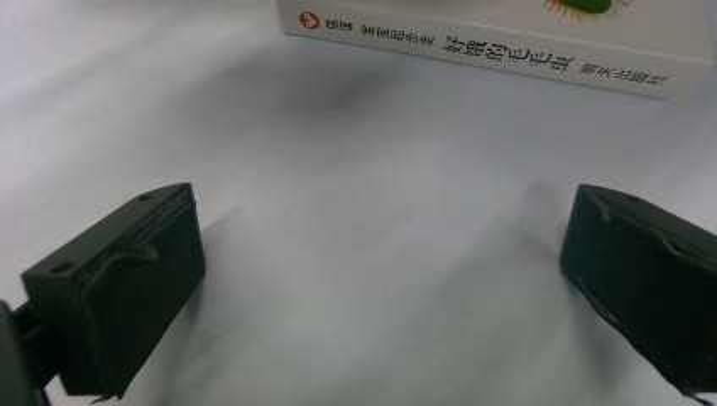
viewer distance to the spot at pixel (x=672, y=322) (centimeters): 6.1
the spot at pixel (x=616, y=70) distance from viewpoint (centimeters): 12.0
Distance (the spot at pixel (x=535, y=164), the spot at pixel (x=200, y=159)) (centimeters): 10.2
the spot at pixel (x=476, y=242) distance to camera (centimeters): 10.1
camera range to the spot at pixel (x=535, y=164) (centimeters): 11.2
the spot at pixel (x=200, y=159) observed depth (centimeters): 11.1
